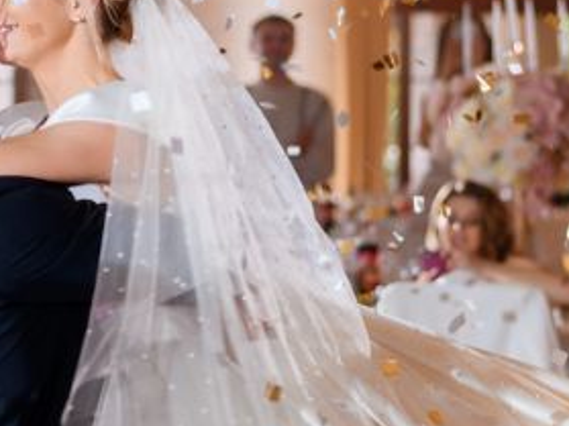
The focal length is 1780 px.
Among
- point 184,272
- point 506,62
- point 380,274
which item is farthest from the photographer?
point 506,62

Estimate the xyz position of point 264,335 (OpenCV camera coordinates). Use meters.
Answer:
(-0.02, 0.14, 2.11)

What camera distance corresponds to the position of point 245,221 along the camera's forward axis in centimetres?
217

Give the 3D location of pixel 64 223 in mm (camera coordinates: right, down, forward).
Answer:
(-244, 11, 1983)

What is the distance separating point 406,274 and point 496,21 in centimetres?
424

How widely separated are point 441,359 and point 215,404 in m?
0.40

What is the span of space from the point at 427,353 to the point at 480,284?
1953 millimetres

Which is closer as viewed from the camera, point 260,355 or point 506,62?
point 260,355

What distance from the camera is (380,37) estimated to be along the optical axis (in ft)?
28.0

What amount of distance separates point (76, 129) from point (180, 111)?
13 cm

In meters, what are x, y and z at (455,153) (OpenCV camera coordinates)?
(0.55, -0.19, 5.72)

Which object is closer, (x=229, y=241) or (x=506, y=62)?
(x=229, y=241)

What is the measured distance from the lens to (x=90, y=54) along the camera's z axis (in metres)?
2.29

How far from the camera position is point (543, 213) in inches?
241

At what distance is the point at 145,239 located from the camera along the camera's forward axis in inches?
79.0

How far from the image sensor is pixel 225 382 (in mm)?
2056

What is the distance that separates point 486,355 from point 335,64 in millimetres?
6257

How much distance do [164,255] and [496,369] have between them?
53 centimetres

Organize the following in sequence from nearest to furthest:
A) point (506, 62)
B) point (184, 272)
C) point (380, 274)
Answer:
point (184, 272)
point (380, 274)
point (506, 62)

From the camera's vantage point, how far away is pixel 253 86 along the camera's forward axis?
5.89 m

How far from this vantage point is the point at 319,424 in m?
2.08

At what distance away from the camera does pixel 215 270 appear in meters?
2.09
